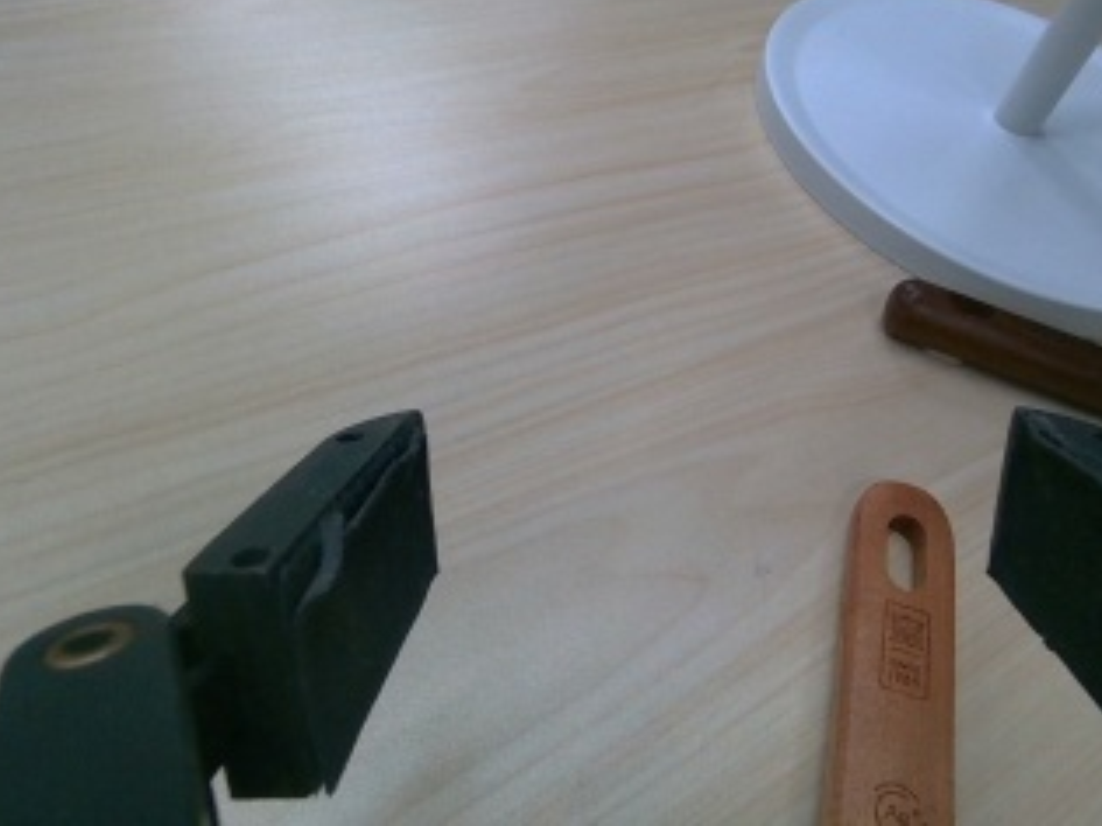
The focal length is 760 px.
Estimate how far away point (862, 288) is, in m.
0.243
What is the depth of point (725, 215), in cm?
25.1
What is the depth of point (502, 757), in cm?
14.6
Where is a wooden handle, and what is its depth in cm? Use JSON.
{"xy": [890, 775], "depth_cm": 14.9}
